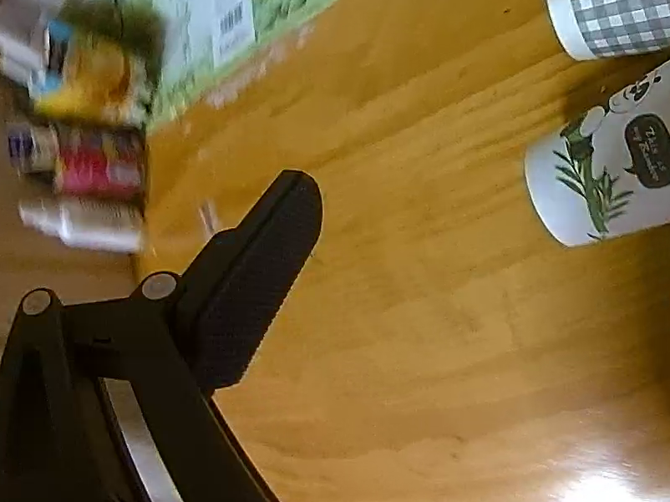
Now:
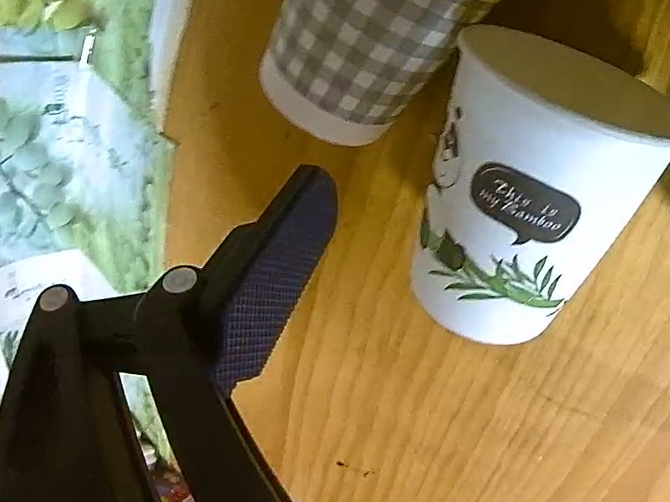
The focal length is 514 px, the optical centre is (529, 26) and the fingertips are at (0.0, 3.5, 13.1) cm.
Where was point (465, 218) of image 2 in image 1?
[610, 135]
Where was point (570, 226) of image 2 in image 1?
[663, 184]
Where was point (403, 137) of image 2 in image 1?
[593, 71]
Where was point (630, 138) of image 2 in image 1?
out of view
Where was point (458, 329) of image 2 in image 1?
[533, 197]
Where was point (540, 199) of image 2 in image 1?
[663, 155]
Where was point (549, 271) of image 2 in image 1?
[623, 202]
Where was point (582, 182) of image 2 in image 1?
out of view
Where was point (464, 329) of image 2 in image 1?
[537, 200]
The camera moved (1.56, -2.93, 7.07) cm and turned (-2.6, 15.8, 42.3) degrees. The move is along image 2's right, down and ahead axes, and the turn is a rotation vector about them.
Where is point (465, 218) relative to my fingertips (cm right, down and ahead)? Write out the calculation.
In image 1: (610, 135)
Lens distortion: too large to triangulate
Depth ≈ 12.6 cm
Right of the camera ≈ -1.7 cm
Down from the camera ≈ 5.0 cm
Offset = (right, down, depth) − fingertips = (-1.7, 5.0, 12.6) − (0.0, 3.5, 13.1) = (-1.7, 1.5, -0.5) cm
Between the fingers? maybe
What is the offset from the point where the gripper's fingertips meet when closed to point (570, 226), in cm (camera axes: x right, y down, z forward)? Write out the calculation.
In image 1: (663, 184)
Lens distortion: small
Without the rotation = (663, 184) rotated by (2.6, -15.8, -42.3) degrees = (588, 78)
Disparity in y = 78 − 226 = -148 px
Pixels from centre = 78 − 26 = 52 px
Depth = (focal length × move down − pixels from centre × move ahead) ÷ disparity = (514 × (-2.93) − 52 × 7.07) ÷ (-148) = (-1506.02 − 367.64) ÷ (-148) = -1873.66 ÷ (-148) = 12.7 cm
Right of the camera ≈ 1.1 cm
Down from the camera ≈ 5.3 cm
Offset = (right, down, depth) − fingertips = (1.1, 5.3, 12.7) − (0.0, 3.5, 13.1) = (1.1, 1.8, -0.4) cm
Between the fingers? maybe
